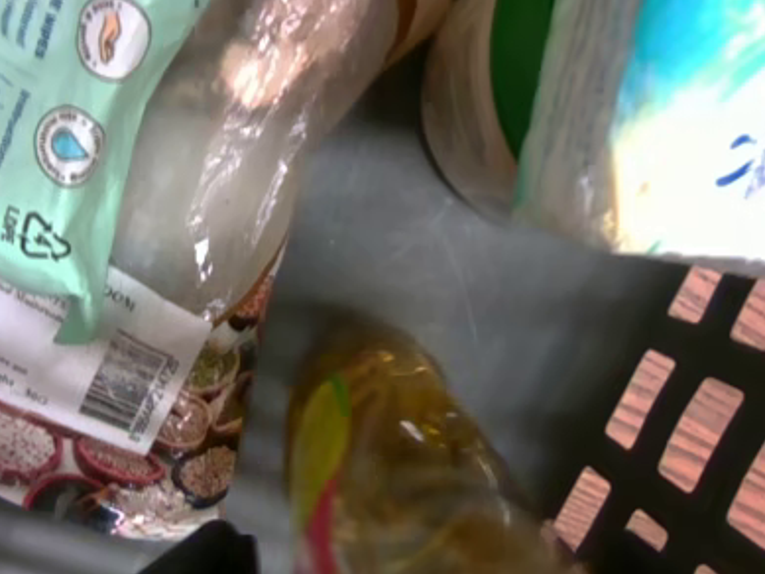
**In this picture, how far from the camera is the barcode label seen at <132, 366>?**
13.9 centimeters.

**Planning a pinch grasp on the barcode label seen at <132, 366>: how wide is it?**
1.2 centimeters.

